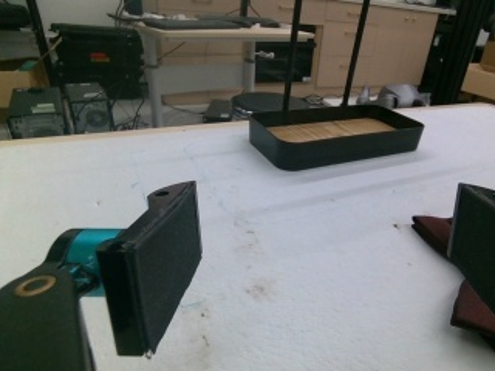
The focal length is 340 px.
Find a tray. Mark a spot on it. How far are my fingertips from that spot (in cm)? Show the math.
Where the fingertips would meet: at (321, 207), depth ≈ 11.4 cm
Tray: at (325, 142), depth ≈ 33.6 cm
Forward = object depth − fingertip depth = 33.6 − 11.4 = 22.2 cm
Right of the fingertips ≈ 2.3 cm
Down from the fingertips ≈ -5.0 cm
Total distance = √(forward² + right² + down²) = √(22.2² + 2.3² + (-5.0)²) = 22.9 cm
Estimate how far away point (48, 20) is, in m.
2.255
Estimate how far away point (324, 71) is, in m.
2.995
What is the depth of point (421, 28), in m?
3.304
